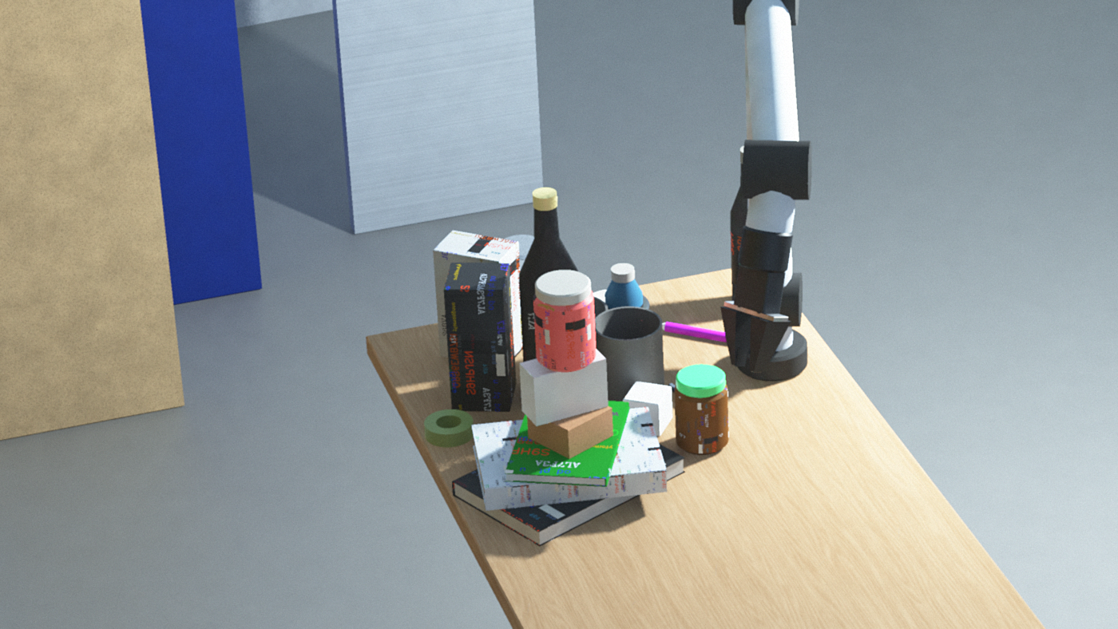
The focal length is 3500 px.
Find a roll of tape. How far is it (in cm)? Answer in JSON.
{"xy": [449, 428], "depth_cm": 443.3}
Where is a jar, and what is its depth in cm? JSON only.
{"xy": [701, 409], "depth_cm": 431.1}
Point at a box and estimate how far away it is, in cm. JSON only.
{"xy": [480, 336], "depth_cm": 441.1}
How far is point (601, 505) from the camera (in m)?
4.235
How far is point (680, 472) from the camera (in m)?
4.312
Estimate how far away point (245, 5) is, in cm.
701.0
